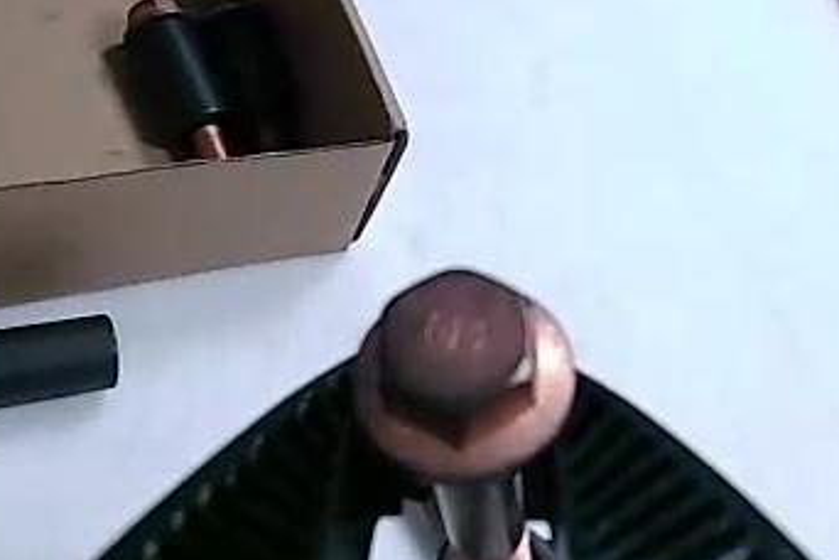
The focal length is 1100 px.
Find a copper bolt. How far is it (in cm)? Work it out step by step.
Position in the image: (462, 362)
Opposite edges: (358, 416), (538, 453)
Span in pixels = sqrt((538 - 358)^2 + (453 - 416)^2) = 184 px
True span ≈ 1.8 cm
Distance = focal length * true span / span in pixels = 1100 * 1.8 / 184 = 10.8 cm
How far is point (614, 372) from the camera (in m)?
0.335
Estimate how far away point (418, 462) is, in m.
0.110
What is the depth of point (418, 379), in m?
0.109
